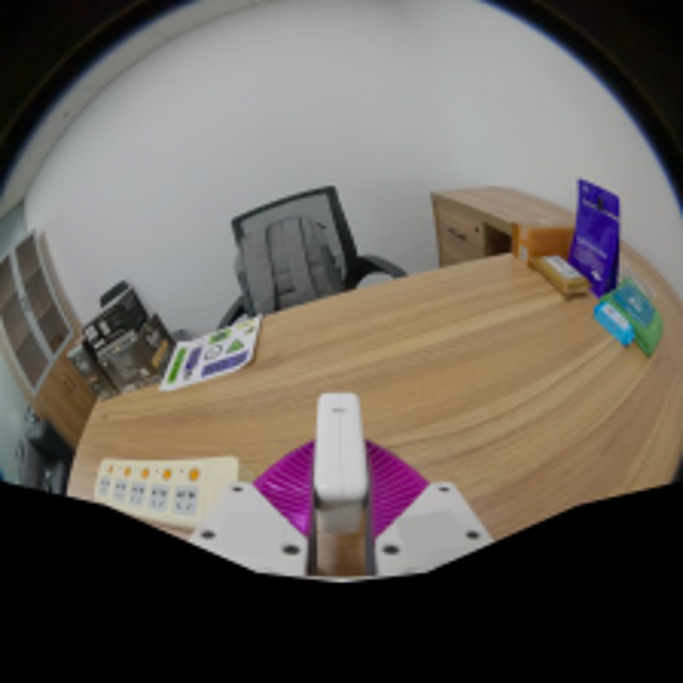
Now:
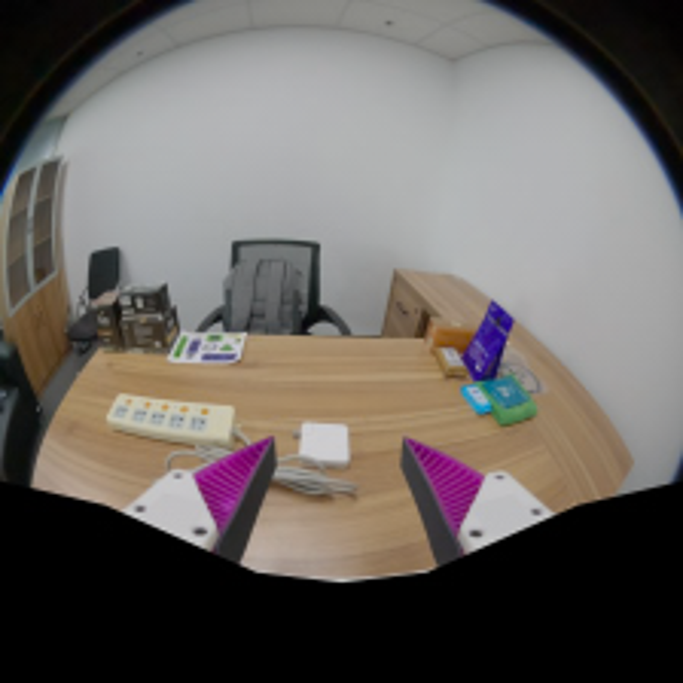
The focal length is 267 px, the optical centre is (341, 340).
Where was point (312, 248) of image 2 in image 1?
[327, 194]
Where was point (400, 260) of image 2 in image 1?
[432, 186]
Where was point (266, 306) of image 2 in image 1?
[292, 276]
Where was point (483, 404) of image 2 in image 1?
[625, 328]
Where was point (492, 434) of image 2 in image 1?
[645, 373]
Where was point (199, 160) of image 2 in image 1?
[171, 162]
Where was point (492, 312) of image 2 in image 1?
[586, 194]
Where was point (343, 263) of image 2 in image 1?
[370, 207]
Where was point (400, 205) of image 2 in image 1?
[409, 129]
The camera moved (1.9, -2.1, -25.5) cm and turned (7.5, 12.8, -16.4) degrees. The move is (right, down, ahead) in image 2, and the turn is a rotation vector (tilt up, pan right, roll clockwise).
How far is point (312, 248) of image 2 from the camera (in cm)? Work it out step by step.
Match in image 1: (327, 194)
Lens distortion: too large to triangulate
Depth ~ 117.8 cm
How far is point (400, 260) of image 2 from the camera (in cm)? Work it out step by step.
Match in image 1: (432, 186)
Lens distortion: too large to triangulate
Depth ~ 181.3 cm
